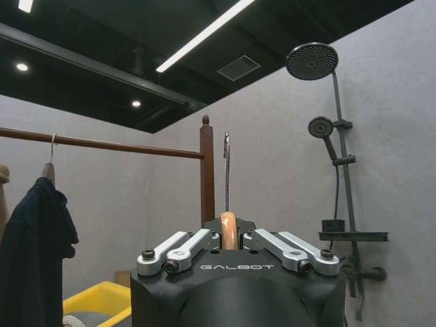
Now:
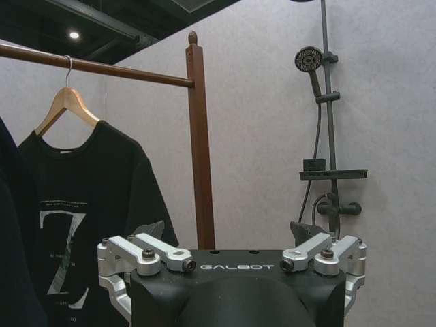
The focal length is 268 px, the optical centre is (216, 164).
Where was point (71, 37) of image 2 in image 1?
[134, 105]
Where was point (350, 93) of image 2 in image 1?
[366, 156]
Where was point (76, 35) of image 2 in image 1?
[138, 104]
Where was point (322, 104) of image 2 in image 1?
[339, 167]
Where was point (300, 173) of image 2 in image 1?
[319, 233]
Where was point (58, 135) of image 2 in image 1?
[111, 190]
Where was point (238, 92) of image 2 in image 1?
[264, 155]
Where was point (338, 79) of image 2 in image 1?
[353, 143]
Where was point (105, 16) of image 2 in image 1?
[161, 88]
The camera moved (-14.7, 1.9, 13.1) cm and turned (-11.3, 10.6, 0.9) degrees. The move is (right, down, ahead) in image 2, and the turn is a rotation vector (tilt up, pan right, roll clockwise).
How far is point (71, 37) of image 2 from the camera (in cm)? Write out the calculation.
Same point in image 1: (134, 105)
Lens distortion: small
With the camera's turn undone = (134, 105) rotated by (11.3, -10.6, -0.9) degrees = (66, 40)
Shift in x = 66 - 71 = -5 px, too small to triangulate
Estimated depth ~ 481.6 cm
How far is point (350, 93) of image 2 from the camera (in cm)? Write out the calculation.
Same point in image 1: (366, 156)
Lens distortion: small
With the camera's turn undone = (366, 156) rotated by (11.3, -10.6, -0.9) degrees = (309, 103)
Shift in x = 309 - 350 = -41 px
Pixels from centre = 309 - 216 = 93 px
Depth = (focal length * move right - pixels from centre * move ahead) / shift = (268 * (-14.7) - 93 * 13.1) / (-41) = (-3939.6 - 1218.3) / (-41) = -5157.9 / (-41) = 125.8 cm
